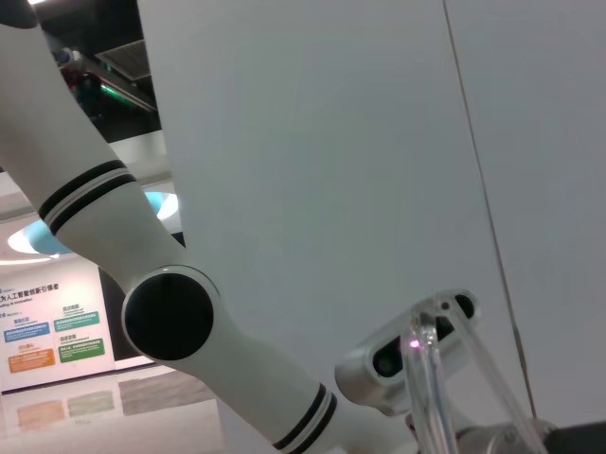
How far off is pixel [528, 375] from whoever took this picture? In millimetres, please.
642
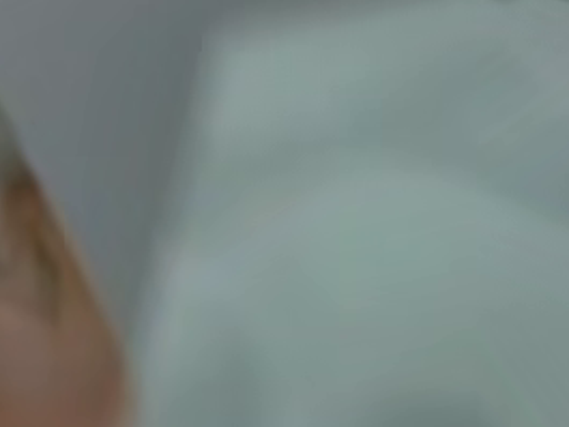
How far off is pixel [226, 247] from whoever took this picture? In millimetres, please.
558
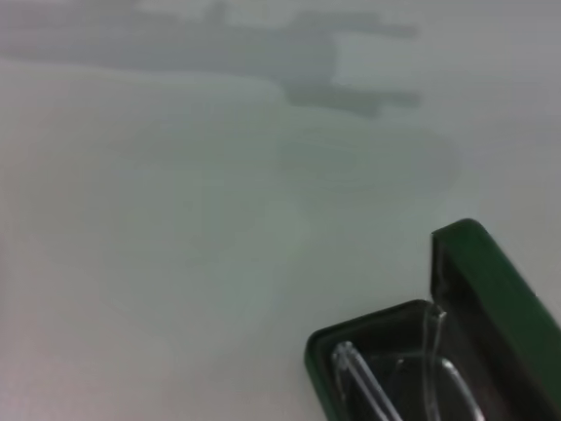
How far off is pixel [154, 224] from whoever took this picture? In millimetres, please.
303
